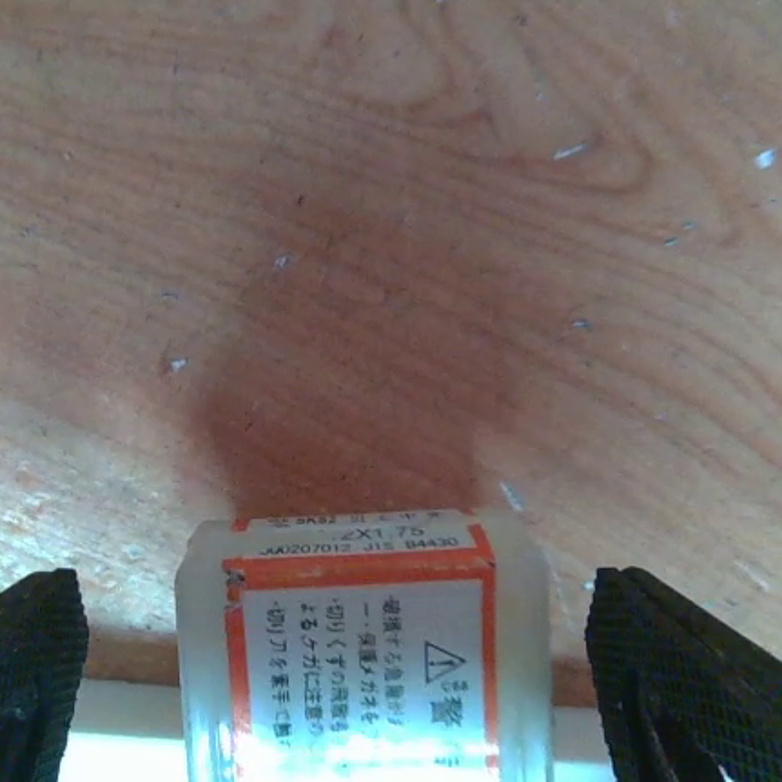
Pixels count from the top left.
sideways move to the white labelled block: 0.1 in right
